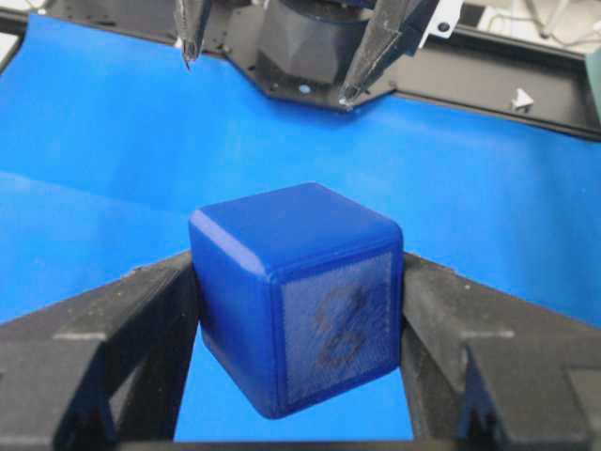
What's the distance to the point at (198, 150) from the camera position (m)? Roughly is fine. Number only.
0.59
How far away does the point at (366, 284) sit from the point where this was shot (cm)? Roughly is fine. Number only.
13
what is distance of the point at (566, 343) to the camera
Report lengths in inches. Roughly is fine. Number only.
3
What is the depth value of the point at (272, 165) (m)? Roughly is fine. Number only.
0.60
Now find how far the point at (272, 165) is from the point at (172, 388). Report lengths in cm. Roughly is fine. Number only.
49
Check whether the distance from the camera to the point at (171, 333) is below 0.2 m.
yes
